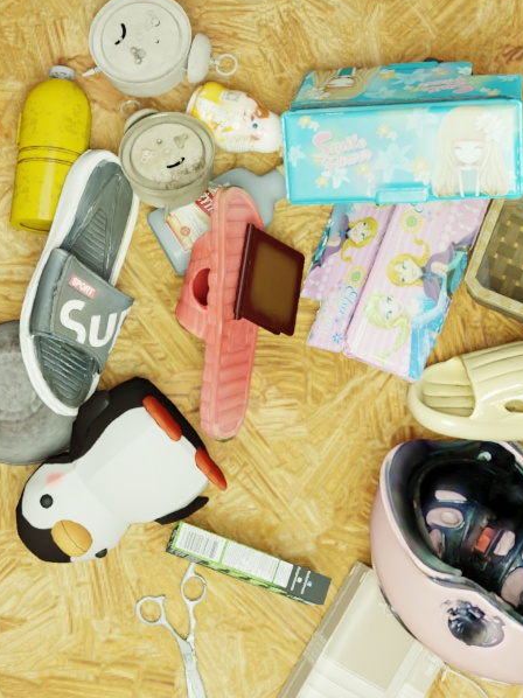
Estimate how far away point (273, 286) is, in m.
1.033
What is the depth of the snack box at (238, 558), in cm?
100.3
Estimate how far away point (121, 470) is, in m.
0.938
